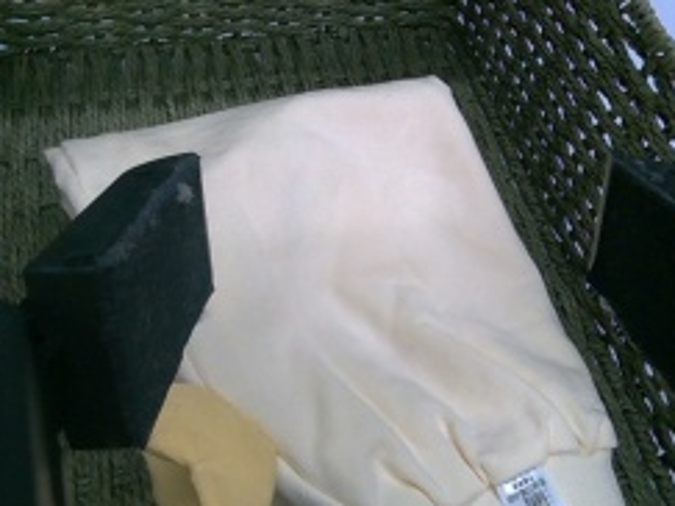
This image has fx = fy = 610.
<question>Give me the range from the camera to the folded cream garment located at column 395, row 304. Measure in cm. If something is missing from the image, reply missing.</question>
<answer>roughly 22.8 centimetres</answer>
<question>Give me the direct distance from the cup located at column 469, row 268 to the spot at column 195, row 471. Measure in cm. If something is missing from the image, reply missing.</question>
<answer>missing</answer>
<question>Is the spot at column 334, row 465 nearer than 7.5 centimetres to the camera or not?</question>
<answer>no</answer>
